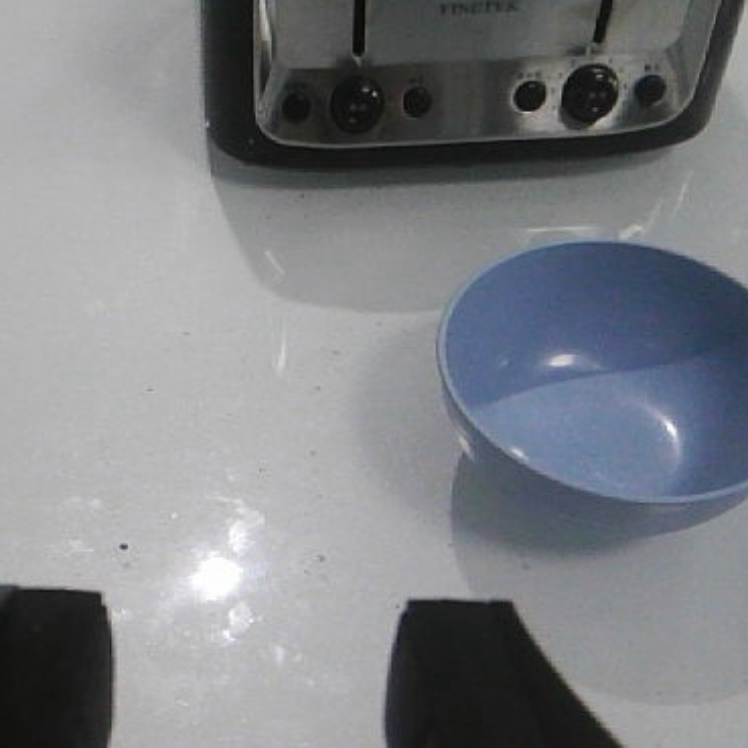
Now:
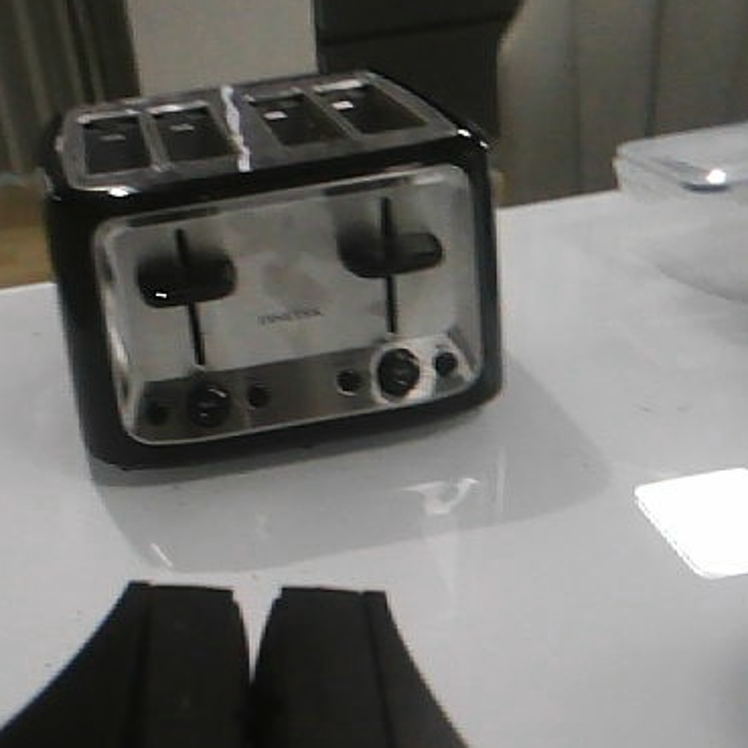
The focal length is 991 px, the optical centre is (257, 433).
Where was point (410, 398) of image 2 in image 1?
[597, 126]
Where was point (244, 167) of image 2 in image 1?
out of view
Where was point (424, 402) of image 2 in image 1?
[612, 133]
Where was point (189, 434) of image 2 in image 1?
[330, 139]
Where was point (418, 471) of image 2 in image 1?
[584, 218]
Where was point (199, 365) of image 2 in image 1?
[355, 56]
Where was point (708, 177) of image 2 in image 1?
out of view
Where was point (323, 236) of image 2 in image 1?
out of view
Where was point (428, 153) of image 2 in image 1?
out of view
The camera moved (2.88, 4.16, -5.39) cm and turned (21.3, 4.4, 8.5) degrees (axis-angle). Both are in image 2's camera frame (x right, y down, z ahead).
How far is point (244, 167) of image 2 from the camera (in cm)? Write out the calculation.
Same point in image 1: out of view, so can't triangulate
Depth by eye ≈ 53.8 cm
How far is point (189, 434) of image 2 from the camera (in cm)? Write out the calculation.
Same point in image 1: (330, 139)
Lens distortion: small
Without the rotation = (330, 139) rotated by (-21.3, -4.4, -8.5) degrees = (236, 513)
Parallax in y = 513 − 434 = 79 px
Pixels from centre = 513 − 433 = 80 px
Depth = (focal length × move down − pixels from centre × move ahead) / parallax = (991 × 4.16 − 80 × (-5.39)) / 79 = (4122.56 − (-431.2)) / 79 = 4553.76 / 79 = 57.6 cm
